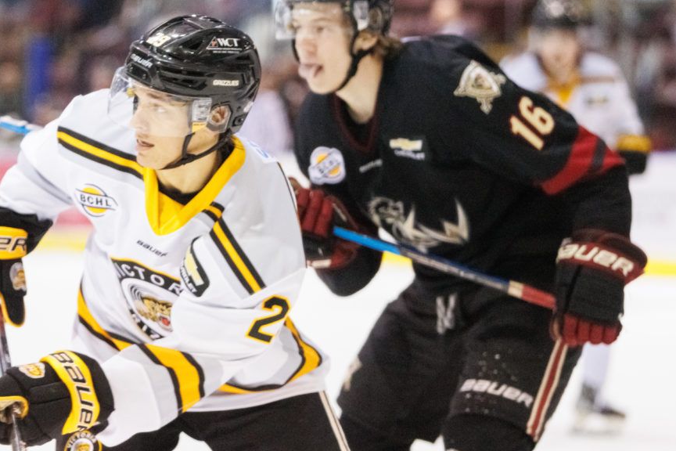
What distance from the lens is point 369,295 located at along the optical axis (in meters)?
13.7

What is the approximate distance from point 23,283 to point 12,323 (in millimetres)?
78

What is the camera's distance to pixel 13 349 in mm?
10445

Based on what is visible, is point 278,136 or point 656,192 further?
point 278,136

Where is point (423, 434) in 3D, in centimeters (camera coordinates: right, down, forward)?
(17, 42, 521)

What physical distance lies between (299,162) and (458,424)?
1.03 meters

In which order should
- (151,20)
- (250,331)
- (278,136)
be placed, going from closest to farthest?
(250,331)
(278,136)
(151,20)

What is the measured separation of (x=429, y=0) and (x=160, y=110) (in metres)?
17.3

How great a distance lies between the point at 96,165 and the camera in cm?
432

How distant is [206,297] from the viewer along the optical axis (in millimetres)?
3932

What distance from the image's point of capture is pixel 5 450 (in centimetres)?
744

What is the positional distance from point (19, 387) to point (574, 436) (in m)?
4.77

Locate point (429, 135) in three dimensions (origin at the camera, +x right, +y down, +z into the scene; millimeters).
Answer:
(178, -175, 4971)

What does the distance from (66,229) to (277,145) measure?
174 cm

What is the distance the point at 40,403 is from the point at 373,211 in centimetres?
180

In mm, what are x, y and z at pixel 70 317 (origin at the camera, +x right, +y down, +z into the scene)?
(-1267, 436, 12188)

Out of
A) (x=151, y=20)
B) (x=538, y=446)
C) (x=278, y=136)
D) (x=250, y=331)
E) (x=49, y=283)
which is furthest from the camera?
(x=151, y=20)

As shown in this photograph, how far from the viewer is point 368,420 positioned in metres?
5.13

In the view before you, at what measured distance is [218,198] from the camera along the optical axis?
13.3ft

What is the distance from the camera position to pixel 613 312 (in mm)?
4597

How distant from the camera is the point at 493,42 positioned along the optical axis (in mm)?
19589

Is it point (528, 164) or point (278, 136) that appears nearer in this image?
point (528, 164)

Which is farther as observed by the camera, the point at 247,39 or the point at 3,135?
the point at 3,135
